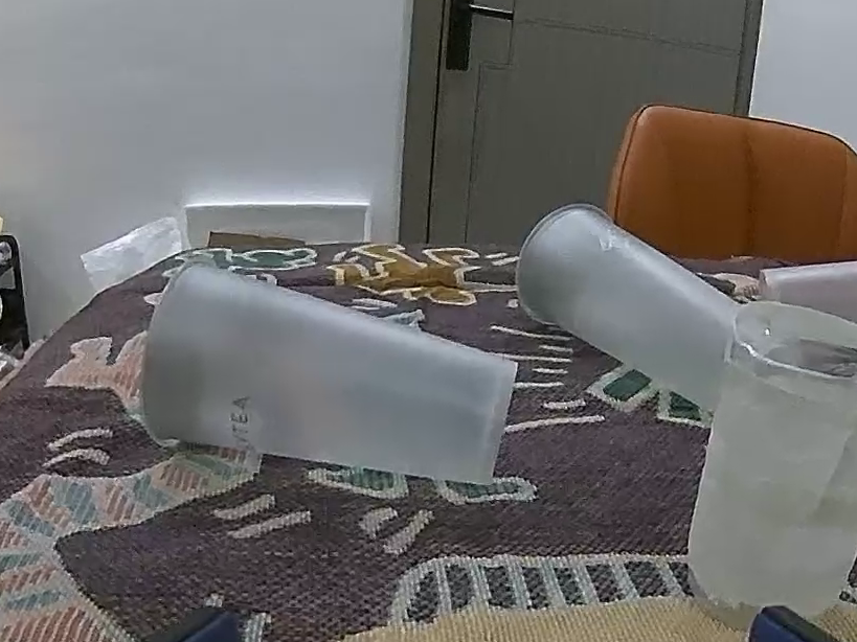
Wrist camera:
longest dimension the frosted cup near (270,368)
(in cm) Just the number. 14.8
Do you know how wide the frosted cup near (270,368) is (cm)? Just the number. 6.5
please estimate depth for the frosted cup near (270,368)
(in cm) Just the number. 30.5
